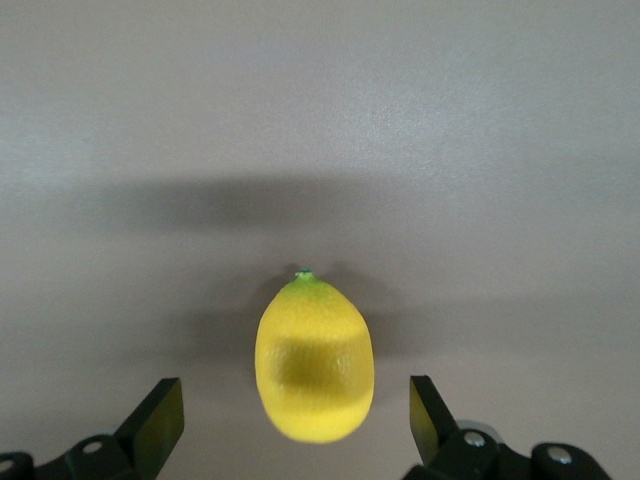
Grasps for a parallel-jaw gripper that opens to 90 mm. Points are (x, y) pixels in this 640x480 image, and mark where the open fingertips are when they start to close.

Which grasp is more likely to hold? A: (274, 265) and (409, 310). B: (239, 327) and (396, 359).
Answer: B

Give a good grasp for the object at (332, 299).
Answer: [[241, 348], [392, 350]]

